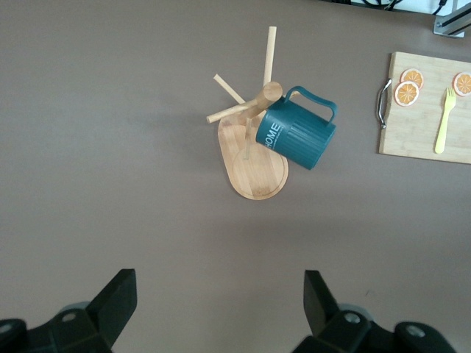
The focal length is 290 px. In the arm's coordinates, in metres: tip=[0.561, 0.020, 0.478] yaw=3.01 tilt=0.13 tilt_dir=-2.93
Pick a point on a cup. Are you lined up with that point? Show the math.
Cup: pixel (298, 134)
Spot straight below the gripper: (207, 198)
Error right in the picture ≈ 0.127 m
Error up in the picture ≈ 0.114 m
Picture right, in the arm's axes = (cos(yaw), sin(yaw)) = (cos(3.01), sin(3.01)) = (-0.991, 0.131)
Picture up, in the arm's axes = (-sin(yaw), cos(yaw)) = (-0.131, -0.991)
Move = error right * picture right + error up * picture up = 0.127 * (-0.991, 0.131) + 0.114 * (-0.131, -0.991) = (-0.141, -0.096) m
Target = tip + move = (0.561, 0.020) + (-0.141, -0.096) = (0.420, -0.076) m
Length of the move = sqrt((-0.141)^2 + (-0.096)^2) = 0.171 m
Lined up (within 0.02 m)? 0.171 >= 0.02, so no
